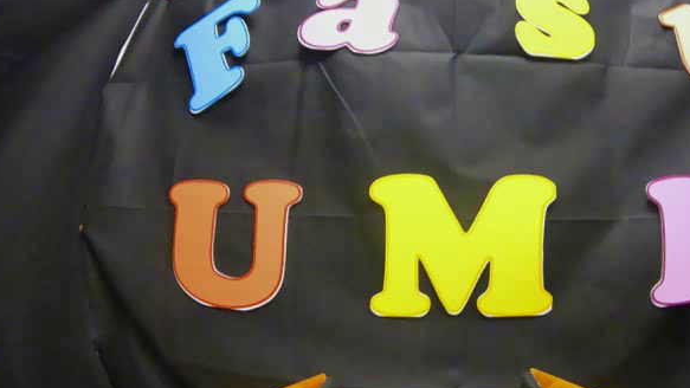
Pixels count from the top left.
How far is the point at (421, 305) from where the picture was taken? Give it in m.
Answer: 0.611 m.
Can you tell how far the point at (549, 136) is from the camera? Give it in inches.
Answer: 23.7 in.
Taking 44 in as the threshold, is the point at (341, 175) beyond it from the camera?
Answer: No.
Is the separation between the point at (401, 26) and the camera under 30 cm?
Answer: No.
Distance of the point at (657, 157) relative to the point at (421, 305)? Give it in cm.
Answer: 56.5 cm.
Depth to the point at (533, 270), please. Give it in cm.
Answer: 57.7 cm.
